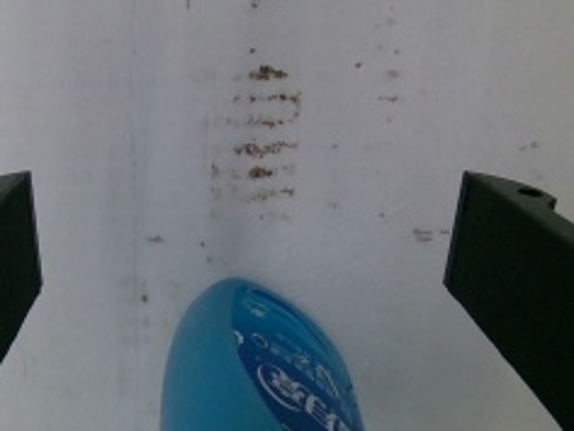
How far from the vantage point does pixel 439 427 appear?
0.28m

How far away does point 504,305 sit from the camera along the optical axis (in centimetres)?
9.9

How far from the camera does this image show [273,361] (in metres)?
0.20

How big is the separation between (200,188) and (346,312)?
93mm

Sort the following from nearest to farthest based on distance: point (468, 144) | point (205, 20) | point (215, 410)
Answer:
point (215, 410) → point (205, 20) → point (468, 144)

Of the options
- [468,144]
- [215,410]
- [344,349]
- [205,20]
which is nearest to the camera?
[215,410]

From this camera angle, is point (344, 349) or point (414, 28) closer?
point (414, 28)

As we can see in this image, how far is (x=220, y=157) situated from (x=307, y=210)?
4.8cm

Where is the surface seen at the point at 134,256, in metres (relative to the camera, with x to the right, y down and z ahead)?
(-0.076, 0.021, 0.255)

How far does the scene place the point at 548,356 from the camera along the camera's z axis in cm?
8.9

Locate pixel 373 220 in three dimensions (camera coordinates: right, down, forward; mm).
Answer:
(39, 2, 256)

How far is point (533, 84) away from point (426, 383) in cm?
14.8

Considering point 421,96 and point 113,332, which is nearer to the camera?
point 421,96

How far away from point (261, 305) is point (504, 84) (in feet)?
0.47

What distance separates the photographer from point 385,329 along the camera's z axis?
0.27 meters

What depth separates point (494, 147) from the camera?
25.0cm

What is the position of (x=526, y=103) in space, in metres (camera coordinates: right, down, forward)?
(0.102, -0.049, 0.246)

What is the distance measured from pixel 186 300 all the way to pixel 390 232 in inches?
4.08

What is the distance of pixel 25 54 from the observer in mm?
228

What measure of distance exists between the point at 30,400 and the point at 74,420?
0.087 feet

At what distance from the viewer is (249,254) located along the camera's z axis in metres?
0.26

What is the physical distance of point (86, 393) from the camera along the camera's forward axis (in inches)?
10.79
